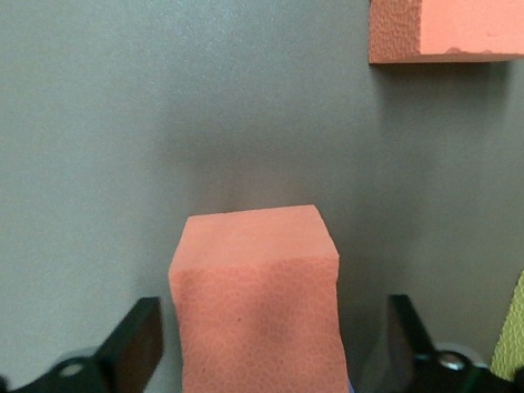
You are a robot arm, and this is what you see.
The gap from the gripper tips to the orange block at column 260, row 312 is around two centimetres.
